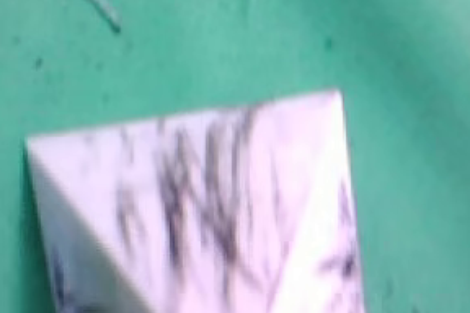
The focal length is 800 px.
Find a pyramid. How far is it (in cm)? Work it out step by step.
Location: (198, 230)
Edge pixels: (54, 296), (358, 249)
Apparent span = √((358 − 54)² + (296 − 249)²) = 308 px
Real span ≈ 5.8 cm
Distance from the camera = focal length × real span ÷ apparent span = 800 × 5.8 ÷ 308 = 15.1 cm
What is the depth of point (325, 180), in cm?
14.2
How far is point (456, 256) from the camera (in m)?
0.165
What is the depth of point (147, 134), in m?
0.140
